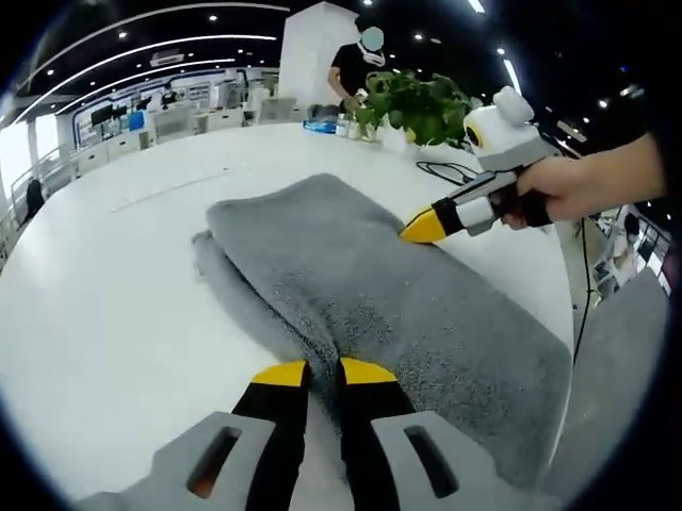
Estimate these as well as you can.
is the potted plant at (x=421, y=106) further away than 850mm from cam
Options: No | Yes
No
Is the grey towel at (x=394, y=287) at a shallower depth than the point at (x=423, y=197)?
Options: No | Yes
Yes
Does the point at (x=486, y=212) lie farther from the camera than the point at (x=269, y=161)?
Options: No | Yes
No
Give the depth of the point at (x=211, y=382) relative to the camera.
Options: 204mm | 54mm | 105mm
105mm
